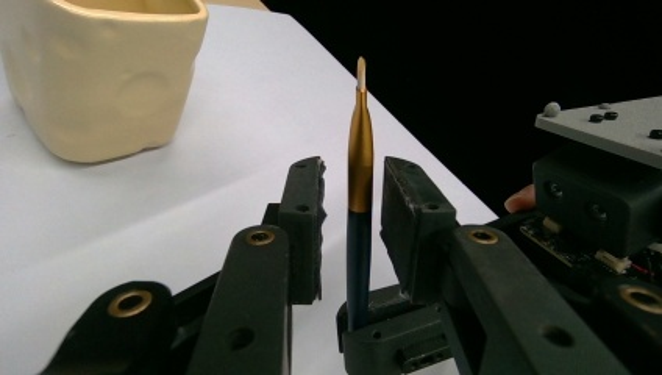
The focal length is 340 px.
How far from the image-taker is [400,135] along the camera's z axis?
1.520 ft

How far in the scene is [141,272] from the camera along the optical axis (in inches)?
7.69

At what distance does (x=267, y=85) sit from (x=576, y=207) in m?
0.33

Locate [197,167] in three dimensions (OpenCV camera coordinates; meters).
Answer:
(-0.102, -0.015, 0.262)

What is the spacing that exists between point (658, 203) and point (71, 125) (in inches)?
10.61

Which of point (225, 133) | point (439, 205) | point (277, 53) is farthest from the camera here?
point (277, 53)

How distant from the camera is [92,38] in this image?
15.3cm

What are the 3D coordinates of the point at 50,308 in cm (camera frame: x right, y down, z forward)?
(-13.7, 6.0, 16.4)

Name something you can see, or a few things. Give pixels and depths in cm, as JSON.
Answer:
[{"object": "slim pen", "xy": [359, 194], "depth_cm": 10.1}, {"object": "cup", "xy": [100, 71], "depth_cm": 16.7}]

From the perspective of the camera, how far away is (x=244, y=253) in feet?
0.23

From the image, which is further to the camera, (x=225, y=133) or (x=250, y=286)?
(x=225, y=133)

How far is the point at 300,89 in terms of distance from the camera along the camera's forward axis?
1.350 feet

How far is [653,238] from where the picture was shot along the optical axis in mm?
123

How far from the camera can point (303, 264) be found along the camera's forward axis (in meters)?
0.08

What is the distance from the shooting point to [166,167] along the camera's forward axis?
0.25 m

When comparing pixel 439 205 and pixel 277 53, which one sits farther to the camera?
pixel 277 53

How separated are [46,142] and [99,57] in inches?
3.13

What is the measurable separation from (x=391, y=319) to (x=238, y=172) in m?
0.19
